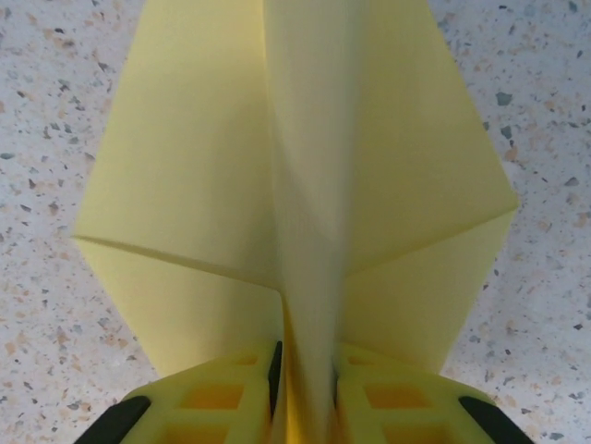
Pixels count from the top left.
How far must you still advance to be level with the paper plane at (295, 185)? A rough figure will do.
About 2 cm along the axis.
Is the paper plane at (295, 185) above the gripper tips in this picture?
Yes.
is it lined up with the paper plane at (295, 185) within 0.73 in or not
no
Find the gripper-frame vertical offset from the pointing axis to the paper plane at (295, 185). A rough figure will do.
The gripper should go 4 cm up.
